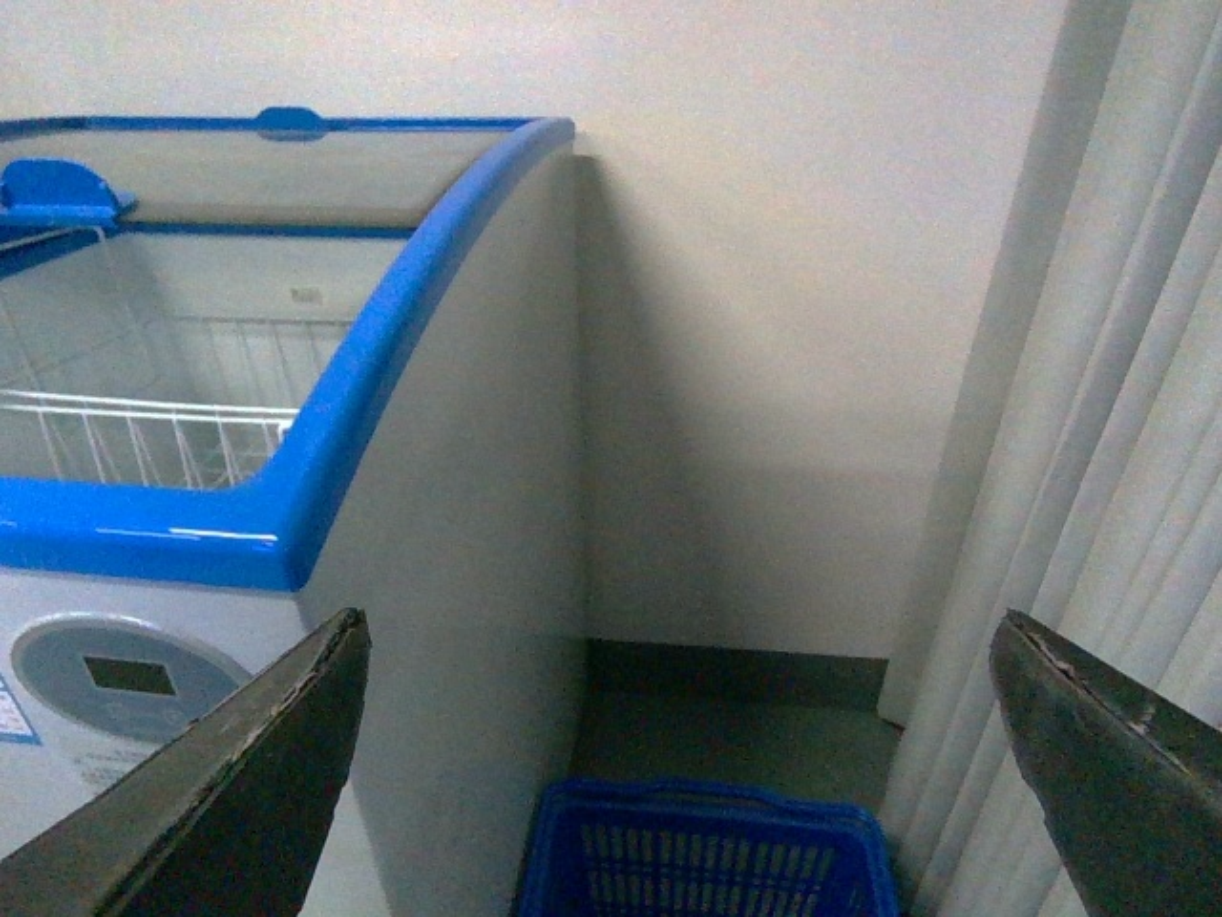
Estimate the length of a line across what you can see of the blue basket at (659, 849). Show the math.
Actual size ≈ 31.9 cm
Edges: (533, 848), (883, 848)
Apparent size = 883 - 533 = 350 px
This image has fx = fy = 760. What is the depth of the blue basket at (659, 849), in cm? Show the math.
Distance = focal length * actual size / apparent size = 760 * 31.9 / 350 = 69.3 cm
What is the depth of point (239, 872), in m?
0.072
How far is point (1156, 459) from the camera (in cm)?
46.3
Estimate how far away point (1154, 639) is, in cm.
45.4
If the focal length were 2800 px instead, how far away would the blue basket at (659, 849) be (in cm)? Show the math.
Distance = focal length * actual size / apparent size = 2800 * 31.9 / 350 = 255.2 cm
